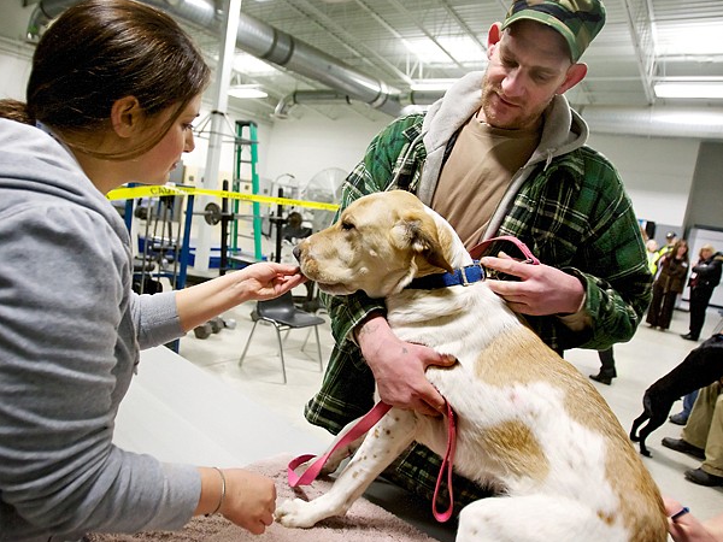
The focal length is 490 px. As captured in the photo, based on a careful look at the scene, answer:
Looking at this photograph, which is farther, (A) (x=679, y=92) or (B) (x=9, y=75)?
(B) (x=9, y=75)

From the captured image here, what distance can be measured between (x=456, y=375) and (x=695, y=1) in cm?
904

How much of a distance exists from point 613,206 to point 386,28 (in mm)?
10034

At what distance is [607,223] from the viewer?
4.53 feet

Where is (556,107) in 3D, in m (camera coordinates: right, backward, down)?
(0.56, -1.40, -0.47)

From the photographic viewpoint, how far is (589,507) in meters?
0.99

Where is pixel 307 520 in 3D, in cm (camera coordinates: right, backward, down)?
(-13, -122, 62)

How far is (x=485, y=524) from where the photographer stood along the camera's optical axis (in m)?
1.03

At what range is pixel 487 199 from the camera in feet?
4.75

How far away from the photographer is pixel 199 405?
71.2 inches

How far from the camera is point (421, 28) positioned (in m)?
9.09

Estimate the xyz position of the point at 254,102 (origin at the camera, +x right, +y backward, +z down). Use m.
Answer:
(-4.06, -18.48, -6.40)

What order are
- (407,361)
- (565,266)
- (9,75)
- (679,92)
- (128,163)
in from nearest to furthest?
(128,163)
(407,361)
(565,266)
(679,92)
(9,75)

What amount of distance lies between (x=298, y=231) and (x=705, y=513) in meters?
5.42

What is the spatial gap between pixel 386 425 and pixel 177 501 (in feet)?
2.03

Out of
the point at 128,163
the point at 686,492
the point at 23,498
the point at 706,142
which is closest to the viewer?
the point at 23,498

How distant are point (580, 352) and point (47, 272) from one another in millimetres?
7654

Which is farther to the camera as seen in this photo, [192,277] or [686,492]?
[192,277]

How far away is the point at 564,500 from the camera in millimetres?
1016

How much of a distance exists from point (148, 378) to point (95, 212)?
151cm

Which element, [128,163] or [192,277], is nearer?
[128,163]

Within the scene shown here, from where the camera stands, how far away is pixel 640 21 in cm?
812

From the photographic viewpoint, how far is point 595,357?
688 cm
